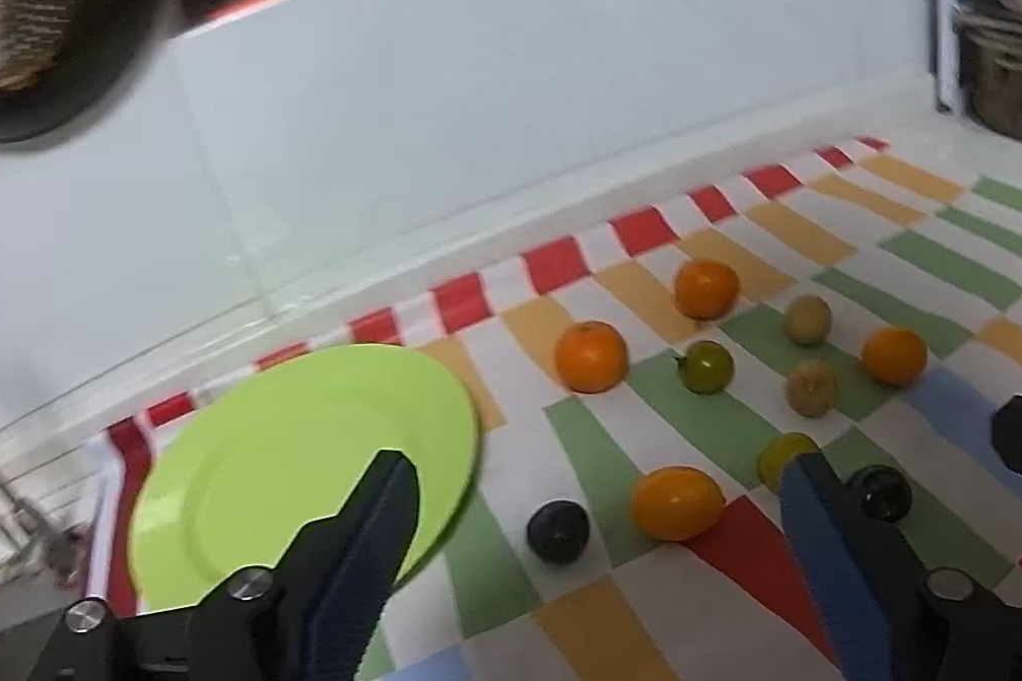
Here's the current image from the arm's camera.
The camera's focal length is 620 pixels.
Operator: To grasp the plum located at (558, 531), what opening width is needed? (in centimeters) Digits only.
Robot: 2.7
Operator: Which of the two, the plate located at (272, 453) or the plum located at (558, 531), is further from the camera?
Robot: plate
Operator: Looking at this photo, what's the depth of the yellow-orange fruit located at (675, 503)? (in centimeters) Digits only.
Robot: 24.0
